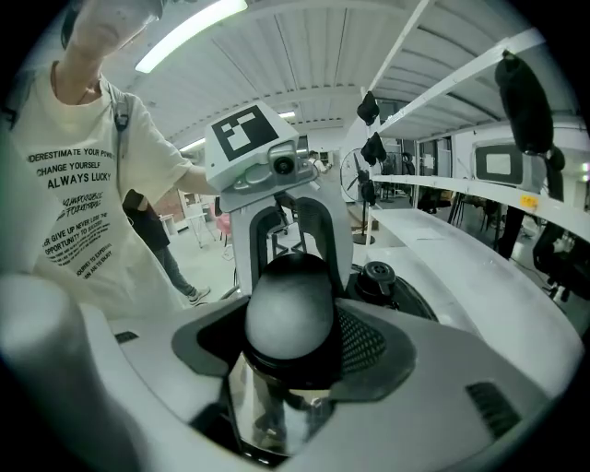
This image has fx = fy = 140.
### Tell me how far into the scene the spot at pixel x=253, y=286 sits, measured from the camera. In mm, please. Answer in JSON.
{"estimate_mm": 111}

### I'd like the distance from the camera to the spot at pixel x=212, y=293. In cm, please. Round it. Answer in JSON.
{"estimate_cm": 149}

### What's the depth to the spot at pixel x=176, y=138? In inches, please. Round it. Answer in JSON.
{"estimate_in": 112}

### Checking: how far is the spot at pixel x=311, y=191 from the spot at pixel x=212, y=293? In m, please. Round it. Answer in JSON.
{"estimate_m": 1.86}

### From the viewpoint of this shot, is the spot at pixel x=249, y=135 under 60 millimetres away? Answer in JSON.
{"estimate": false}

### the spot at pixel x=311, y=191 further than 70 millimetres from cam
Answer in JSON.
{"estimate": true}

